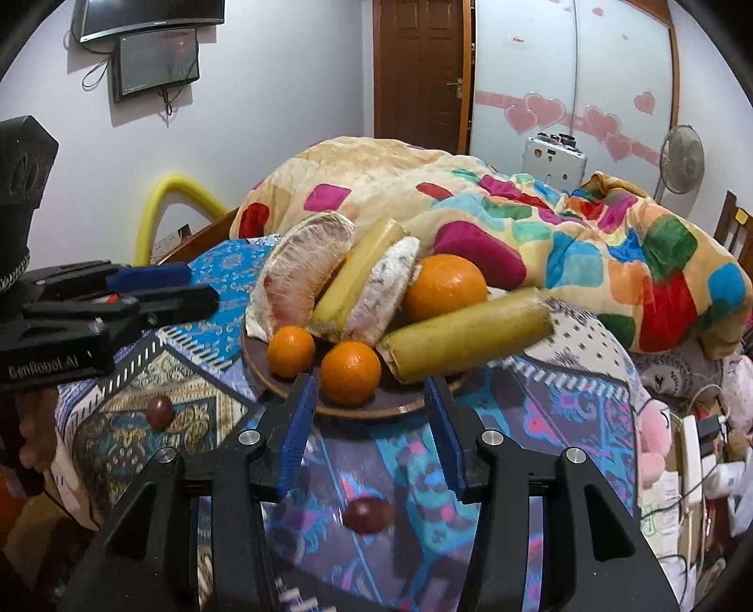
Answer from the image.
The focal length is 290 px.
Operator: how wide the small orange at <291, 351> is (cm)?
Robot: 3.0 centimeters
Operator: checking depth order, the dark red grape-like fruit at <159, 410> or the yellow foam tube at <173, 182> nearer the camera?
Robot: the dark red grape-like fruit
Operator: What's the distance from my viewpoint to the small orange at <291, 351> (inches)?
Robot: 6.8 inches
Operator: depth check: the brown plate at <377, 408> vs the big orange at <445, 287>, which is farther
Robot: the big orange
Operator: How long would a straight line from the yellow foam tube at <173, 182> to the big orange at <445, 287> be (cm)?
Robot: 129.0 centimeters
